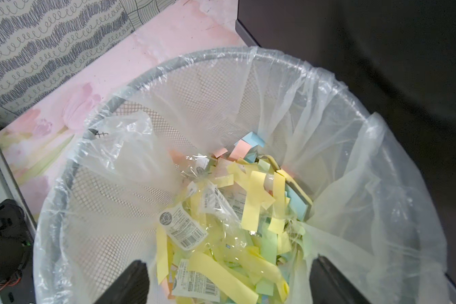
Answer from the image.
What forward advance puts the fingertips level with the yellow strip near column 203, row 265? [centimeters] 9.5
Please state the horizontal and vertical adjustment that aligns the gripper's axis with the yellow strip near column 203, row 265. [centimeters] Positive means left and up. [2.5, -12.7]
